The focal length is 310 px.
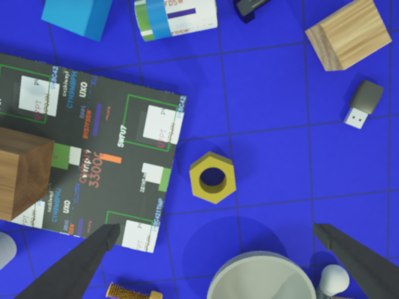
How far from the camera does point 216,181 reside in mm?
243

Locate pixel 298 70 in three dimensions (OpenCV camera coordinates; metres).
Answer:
(0.072, -0.057, 0.223)

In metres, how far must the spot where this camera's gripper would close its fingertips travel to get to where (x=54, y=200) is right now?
0.147

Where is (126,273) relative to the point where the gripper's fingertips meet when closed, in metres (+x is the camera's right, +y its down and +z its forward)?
(-0.072, 0.067, 0.108)

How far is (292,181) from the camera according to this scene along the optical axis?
0.793 ft

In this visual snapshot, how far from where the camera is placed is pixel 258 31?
0.218 meters

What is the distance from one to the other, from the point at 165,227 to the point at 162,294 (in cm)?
5.9

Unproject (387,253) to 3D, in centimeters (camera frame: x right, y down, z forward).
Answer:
(15.6, 8.7, 25.4)

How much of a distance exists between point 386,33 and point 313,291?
0.607 ft

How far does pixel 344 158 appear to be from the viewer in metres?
0.237

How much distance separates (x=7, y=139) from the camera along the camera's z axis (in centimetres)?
20.5

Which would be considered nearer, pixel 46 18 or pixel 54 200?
pixel 46 18

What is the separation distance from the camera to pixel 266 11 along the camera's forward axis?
0.214 meters

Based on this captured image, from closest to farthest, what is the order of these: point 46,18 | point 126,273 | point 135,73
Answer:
point 46,18 → point 135,73 → point 126,273

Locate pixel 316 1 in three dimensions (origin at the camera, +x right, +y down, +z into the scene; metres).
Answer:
(0.081, -0.103, 0.212)

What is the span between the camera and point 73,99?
221 millimetres

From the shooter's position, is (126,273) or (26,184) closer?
(26,184)

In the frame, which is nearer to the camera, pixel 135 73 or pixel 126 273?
pixel 135 73

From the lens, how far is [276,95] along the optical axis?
0.746ft

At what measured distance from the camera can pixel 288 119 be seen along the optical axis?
0.231 meters

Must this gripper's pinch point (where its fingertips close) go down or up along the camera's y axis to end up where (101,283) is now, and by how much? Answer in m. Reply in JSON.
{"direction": "down", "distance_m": 0.077}

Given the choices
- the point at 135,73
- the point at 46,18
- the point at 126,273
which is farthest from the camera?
the point at 126,273

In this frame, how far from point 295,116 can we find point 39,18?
0.654 feet

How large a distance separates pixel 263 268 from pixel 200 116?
0.137 m

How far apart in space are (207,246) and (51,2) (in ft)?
0.682

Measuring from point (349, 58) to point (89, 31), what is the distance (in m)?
0.165
